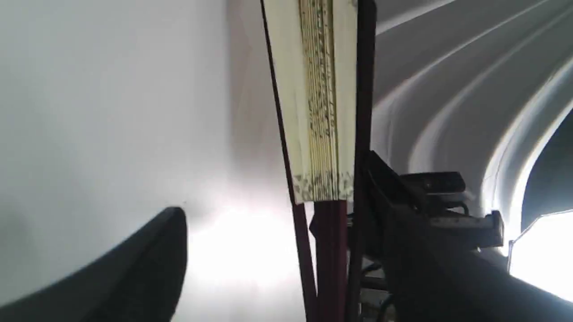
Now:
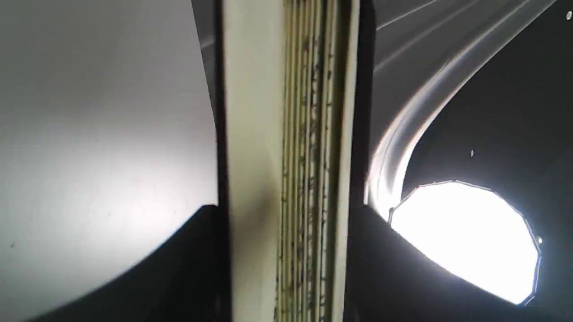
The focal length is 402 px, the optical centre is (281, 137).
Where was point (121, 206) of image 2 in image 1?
[249, 196]
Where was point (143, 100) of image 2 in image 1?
[261, 112]
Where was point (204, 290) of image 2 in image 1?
on the gripper
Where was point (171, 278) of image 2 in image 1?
on the gripper
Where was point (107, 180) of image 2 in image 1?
[240, 172]
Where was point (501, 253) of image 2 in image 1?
out of view
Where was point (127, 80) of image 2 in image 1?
[250, 93]
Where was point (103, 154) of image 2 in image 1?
[237, 150]
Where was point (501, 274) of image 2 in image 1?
out of view
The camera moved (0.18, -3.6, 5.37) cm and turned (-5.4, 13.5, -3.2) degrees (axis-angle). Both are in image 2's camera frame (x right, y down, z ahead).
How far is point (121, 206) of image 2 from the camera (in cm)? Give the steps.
In image 1: (249, 196)
Lens distortion: small
With the camera's turn undone = (249, 196) rotated by (5.4, -13.5, 3.2) degrees = (148, 155)
Shift in y = 155 − 206 = -51 px
Pixels from centre = 155 − 137 = 18 px
Depth = (focal length × move down − pixels from centre × move ahead) ÷ shift = (402 × (-3.6) − 18 × 5.37) ÷ (-51) = (-1447.2 − 96.66) ÷ (-51) = -1543.86 ÷ (-51) = 30.3 cm
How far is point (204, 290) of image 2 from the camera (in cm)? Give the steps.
In image 1: it moves with the camera, so can't triangulate
Depth by eye ≈ 9.2 cm
